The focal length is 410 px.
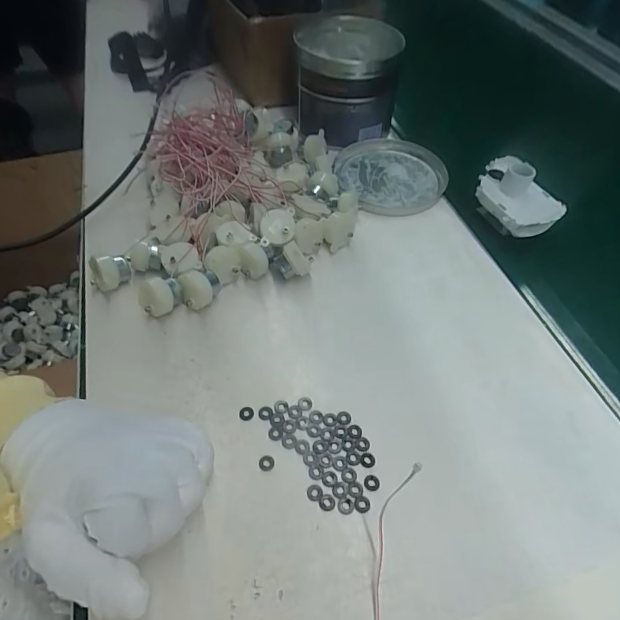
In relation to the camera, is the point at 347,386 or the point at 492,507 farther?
the point at 347,386

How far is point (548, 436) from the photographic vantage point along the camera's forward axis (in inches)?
11.84

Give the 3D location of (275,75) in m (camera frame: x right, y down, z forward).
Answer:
(-0.050, -0.340, 0.617)

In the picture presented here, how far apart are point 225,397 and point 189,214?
18.1 centimetres

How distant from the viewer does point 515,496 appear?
0.900ft

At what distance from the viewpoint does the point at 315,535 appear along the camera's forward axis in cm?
25.8

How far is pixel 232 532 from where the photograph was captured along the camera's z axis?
0.834 ft

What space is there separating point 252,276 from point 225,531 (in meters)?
0.21

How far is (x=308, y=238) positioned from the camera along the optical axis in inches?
15.67

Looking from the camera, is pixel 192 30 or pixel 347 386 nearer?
pixel 347 386

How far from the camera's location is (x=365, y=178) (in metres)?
0.50

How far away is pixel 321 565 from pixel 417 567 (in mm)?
59

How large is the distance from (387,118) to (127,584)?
544mm

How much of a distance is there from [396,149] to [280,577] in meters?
0.48

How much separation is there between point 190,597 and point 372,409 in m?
0.17

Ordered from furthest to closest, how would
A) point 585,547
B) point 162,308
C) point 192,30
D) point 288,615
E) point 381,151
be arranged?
point 192,30, point 381,151, point 162,308, point 585,547, point 288,615

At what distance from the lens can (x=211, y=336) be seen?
1.141 feet

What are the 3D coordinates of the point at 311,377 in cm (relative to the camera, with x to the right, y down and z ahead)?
(0.2, 5.4, 32.4)

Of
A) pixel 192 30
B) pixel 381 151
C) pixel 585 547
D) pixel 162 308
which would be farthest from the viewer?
pixel 192 30

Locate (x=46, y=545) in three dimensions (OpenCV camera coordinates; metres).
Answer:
(-0.128, 0.115, 0.197)

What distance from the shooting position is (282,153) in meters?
0.49

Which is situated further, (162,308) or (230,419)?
(162,308)

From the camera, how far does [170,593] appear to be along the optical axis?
0.23m
